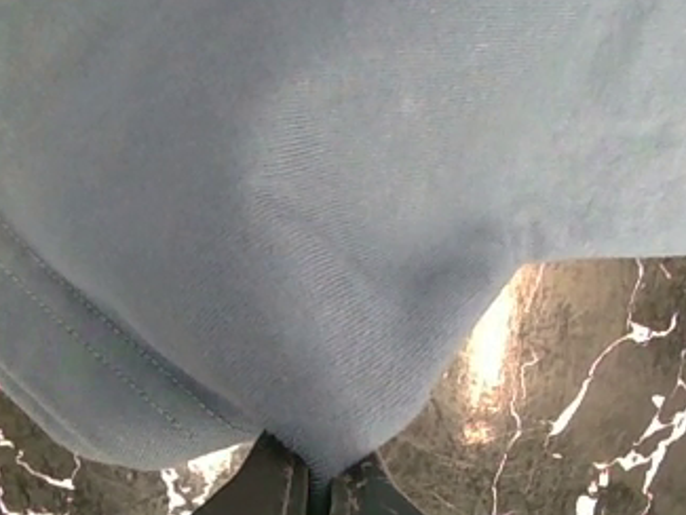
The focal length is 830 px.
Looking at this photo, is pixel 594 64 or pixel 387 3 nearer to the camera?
pixel 387 3

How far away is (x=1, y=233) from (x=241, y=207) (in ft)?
0.16

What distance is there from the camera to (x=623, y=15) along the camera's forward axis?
18.8 cm

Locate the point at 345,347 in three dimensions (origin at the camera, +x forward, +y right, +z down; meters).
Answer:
(0.155, 0.000, 0.017)

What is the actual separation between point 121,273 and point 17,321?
0.080 feet

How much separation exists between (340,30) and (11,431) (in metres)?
0.12

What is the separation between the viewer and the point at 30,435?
189 mm

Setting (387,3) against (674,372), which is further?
(674,372)

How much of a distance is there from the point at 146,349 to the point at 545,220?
0.326 ft

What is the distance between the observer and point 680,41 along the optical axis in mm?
197

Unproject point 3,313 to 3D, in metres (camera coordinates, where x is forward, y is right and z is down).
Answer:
(0.165, -0.069, 0.011)

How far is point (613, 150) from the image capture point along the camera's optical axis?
20.1 cm

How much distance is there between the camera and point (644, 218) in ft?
0.70

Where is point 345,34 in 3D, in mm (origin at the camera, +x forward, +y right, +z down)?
(168, 0, -44)

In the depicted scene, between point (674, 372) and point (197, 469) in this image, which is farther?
point (674, 372)

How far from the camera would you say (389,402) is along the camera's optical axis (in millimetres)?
149

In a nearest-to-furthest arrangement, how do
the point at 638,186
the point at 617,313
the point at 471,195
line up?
the point at 471,195 → the point at 638,186 → the point at 617,313

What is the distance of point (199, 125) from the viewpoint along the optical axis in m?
0.16

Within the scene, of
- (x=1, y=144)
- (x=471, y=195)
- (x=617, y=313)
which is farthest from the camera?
(x=617, y=313)

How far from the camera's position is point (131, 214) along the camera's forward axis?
0.531 ft

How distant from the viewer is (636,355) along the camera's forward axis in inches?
9.54

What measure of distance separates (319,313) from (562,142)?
3.00 inches

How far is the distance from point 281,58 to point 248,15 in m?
0.01
